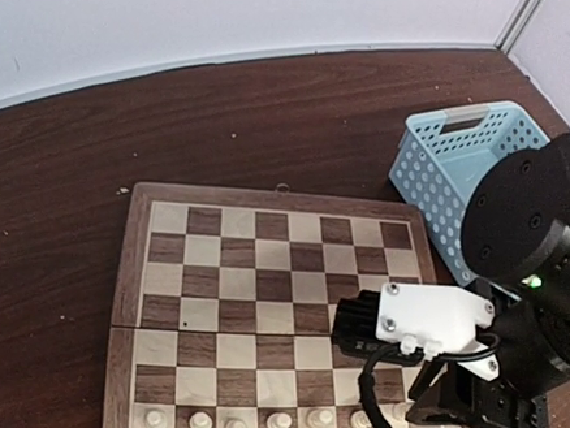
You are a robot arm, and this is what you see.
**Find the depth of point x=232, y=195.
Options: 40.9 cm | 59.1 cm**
40.9 cm

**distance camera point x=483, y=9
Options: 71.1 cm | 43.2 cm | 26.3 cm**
71.1 cm

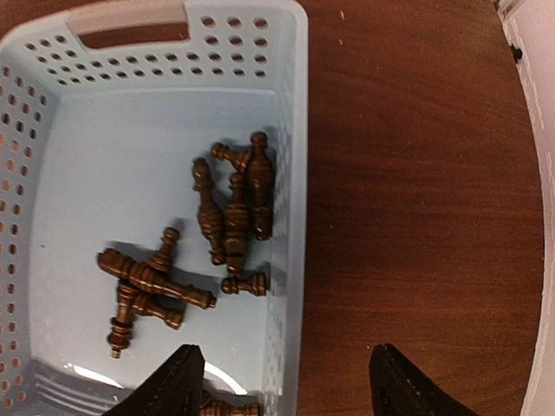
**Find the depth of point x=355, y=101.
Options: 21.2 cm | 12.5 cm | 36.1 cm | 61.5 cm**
21.2 cm

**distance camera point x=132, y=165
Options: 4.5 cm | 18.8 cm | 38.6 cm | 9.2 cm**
18.8 cm

